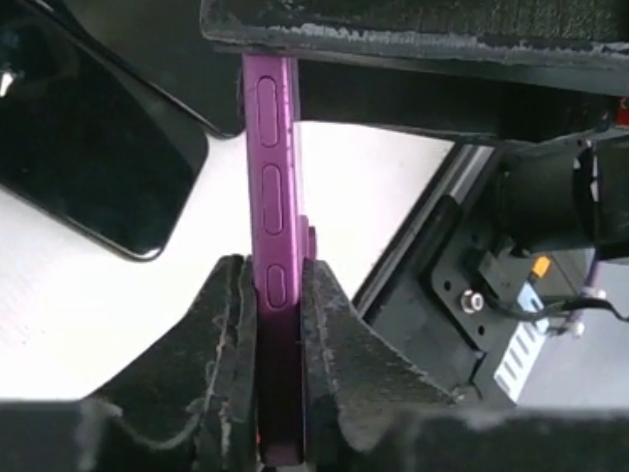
**How much distance lies between the spot at (591, 199) and the spot at (94, 20), point to point?
Options: 0.15 meters | 0.28 meters**
0.28 meters

**What depth would a depth sensor at the camera report for the spot at (94, 20)?
Options: 0.19 meters | 0.31 meters**
0.31 meters

**How far from the spot at (9, 207) is the spot at (175, 101)?
Options: 0.03 meters | 0.05 meters | 0.14 meters | 0.09 meters**
0.09 meters

**How far into the scene is the spot at (197, 313), counting from the camera?
Options: 0.05 meters | 0.11 meters**
0.11 meters

